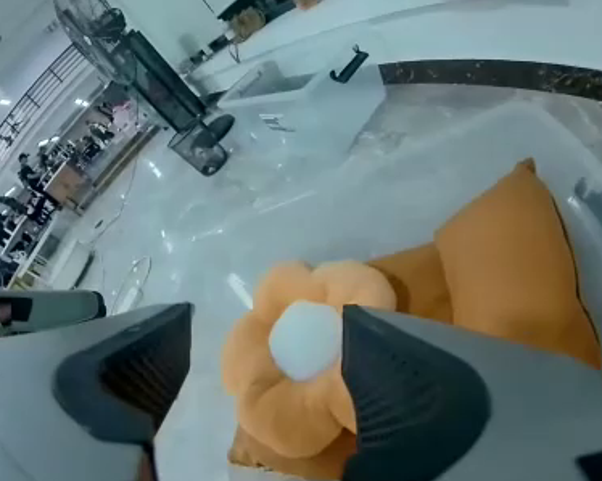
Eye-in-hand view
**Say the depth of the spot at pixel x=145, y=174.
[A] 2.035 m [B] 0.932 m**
A

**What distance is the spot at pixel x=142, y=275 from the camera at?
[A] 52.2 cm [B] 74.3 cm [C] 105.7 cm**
C

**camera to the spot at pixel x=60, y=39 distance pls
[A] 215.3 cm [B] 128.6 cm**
A

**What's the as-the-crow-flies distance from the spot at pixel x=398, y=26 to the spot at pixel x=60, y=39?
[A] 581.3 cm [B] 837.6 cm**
A

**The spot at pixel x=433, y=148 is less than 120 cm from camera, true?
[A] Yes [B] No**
A

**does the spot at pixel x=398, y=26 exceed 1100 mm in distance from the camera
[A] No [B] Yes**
A

